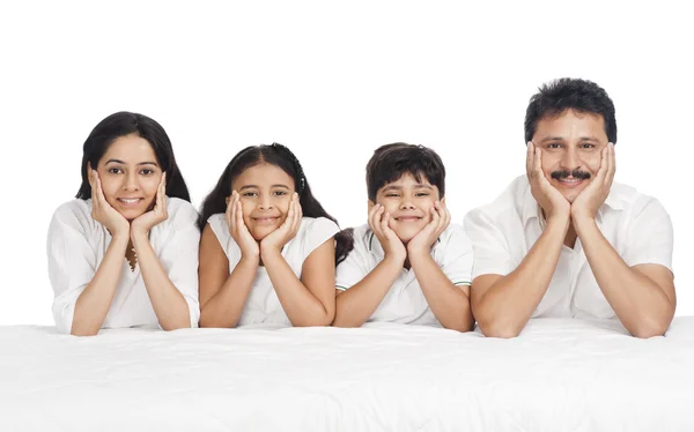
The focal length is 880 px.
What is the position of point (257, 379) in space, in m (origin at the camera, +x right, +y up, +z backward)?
(-0.25, -0.45, -2.44)

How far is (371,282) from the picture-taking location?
3.24m

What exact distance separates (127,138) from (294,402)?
1485 millimetres

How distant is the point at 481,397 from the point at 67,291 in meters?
1.65

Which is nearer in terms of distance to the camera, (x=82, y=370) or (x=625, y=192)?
(x=82, y=370)

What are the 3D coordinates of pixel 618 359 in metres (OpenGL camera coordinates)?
(0.81, -0.43, -2.61)

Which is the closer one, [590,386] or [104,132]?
[590,386]

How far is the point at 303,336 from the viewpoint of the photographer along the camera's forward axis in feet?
9.87

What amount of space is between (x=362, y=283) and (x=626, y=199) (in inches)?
41.4

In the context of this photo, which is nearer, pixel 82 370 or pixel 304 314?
pixel 82 370

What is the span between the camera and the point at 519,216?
3428 mm

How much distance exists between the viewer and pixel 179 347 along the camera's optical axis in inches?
112

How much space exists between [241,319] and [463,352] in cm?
105

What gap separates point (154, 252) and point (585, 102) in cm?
173

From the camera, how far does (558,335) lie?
3.02m

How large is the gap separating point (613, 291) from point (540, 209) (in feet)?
1.68

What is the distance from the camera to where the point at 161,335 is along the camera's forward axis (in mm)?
3068

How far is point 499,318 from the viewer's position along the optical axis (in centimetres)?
305

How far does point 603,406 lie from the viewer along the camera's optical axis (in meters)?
2.39

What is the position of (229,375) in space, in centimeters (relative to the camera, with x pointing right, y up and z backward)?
(-33, -45, -247)

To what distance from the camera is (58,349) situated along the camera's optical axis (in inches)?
115
